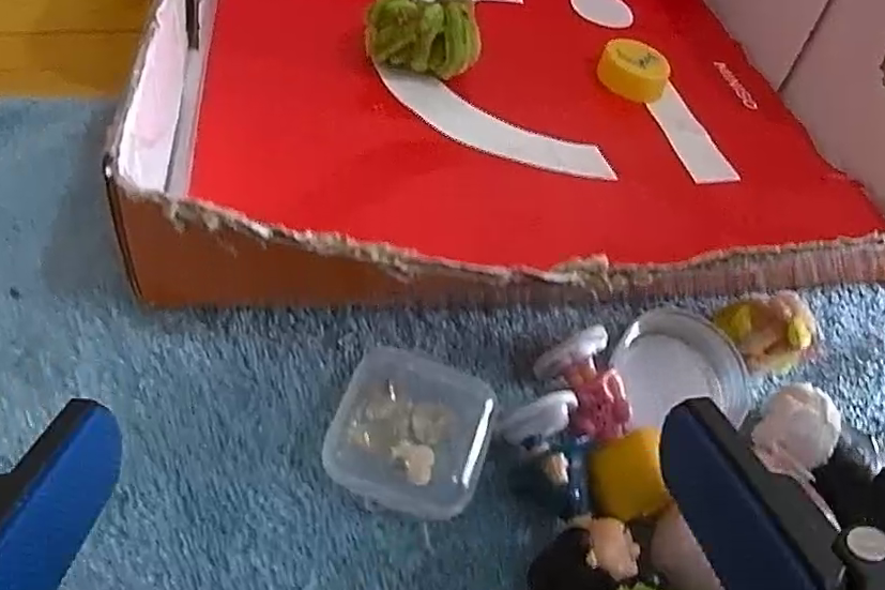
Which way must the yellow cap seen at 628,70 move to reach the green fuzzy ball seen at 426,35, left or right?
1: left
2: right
1
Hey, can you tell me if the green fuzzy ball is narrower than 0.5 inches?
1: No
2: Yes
1
